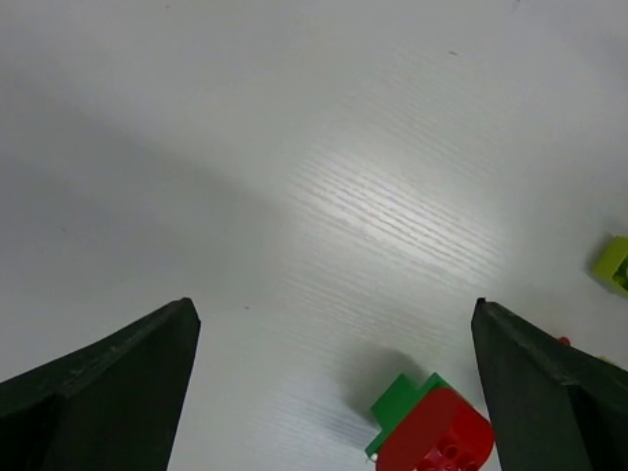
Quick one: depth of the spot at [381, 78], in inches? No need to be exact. 12
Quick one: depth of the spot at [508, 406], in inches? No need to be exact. 4
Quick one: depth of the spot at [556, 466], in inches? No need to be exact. 3
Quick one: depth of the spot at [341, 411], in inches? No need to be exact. 13
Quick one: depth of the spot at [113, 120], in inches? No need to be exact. 12
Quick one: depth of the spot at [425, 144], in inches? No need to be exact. 13
